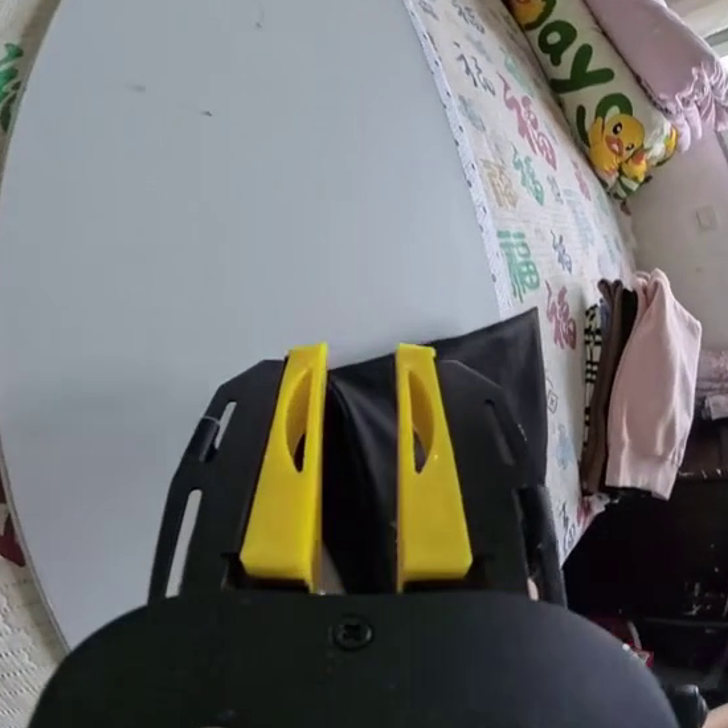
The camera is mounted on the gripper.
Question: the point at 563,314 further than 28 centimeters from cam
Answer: Yes.

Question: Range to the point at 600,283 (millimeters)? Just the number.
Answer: 615

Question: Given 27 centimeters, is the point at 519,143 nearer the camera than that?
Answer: No.

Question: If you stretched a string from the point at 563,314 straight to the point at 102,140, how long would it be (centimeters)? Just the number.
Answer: 61.9

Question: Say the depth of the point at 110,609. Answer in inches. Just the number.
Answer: 5.7

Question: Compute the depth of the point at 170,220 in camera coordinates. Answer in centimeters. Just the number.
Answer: 19.4

